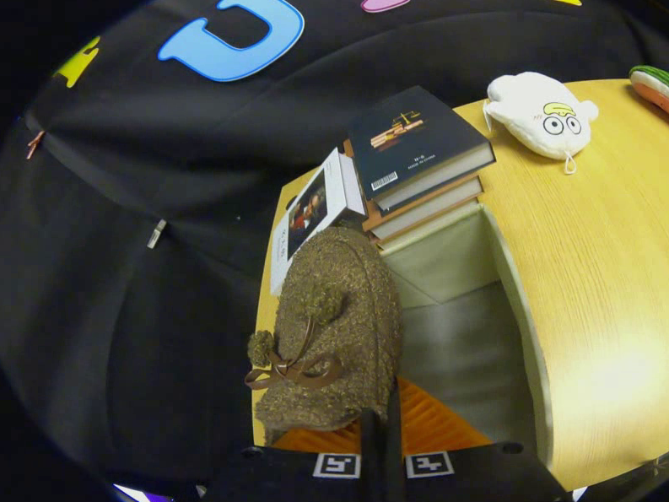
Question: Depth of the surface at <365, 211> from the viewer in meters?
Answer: 0.364 m

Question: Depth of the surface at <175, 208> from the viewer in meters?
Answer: 0.833 m

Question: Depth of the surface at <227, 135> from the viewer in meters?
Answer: 0.662 m

